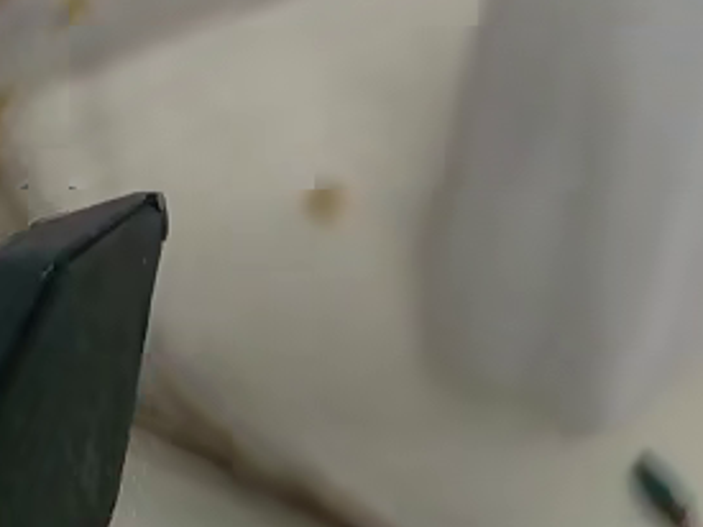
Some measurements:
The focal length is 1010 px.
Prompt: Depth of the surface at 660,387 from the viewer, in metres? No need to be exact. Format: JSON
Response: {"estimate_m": 0.26}

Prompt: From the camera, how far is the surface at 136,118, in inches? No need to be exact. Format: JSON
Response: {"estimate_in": 13}

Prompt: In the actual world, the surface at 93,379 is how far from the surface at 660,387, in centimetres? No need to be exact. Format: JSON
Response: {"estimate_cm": 20}

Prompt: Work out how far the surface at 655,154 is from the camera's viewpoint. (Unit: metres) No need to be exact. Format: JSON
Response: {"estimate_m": 0.18}

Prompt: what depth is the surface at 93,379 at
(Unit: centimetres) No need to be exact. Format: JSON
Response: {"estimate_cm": 9}

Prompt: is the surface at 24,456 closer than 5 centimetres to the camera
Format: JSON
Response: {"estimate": false}

